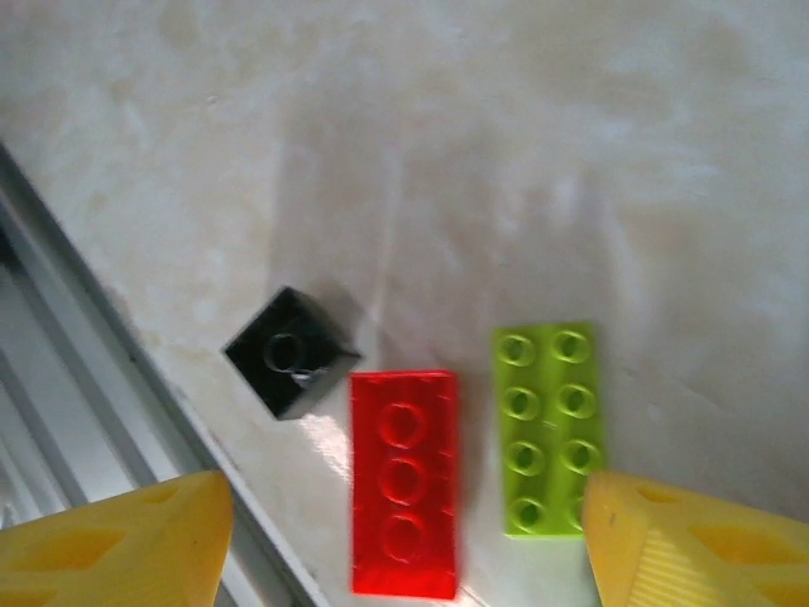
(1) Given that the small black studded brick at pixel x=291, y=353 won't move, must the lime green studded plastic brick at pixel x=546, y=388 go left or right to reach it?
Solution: left
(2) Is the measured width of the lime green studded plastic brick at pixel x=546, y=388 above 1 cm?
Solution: Yep.
